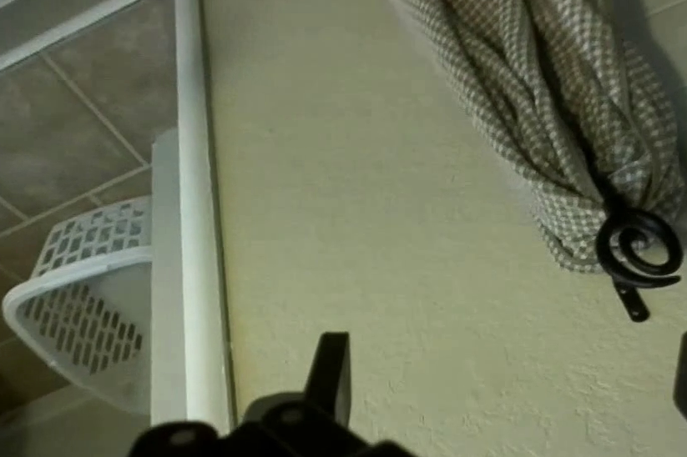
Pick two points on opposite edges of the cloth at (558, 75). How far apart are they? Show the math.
True size ≈ 13.4 cm
Edges: (477, 128), (619, 37)
Size in the image = sqrt((619 - 477)^2 + (128 - 37)^2) = 169 px
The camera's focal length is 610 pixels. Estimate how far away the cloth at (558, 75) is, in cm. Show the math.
Depth = focal length * true size / size in the image = 610 * 13.4 / 169 = 48.4 cm
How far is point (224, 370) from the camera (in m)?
0.566
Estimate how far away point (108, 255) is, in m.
1.202
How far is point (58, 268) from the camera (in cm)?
121.2
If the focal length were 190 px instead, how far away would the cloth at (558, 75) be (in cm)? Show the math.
Depth = focal length * true size / size in the image = 190 * 13.4 / 169 = 15.1 cm
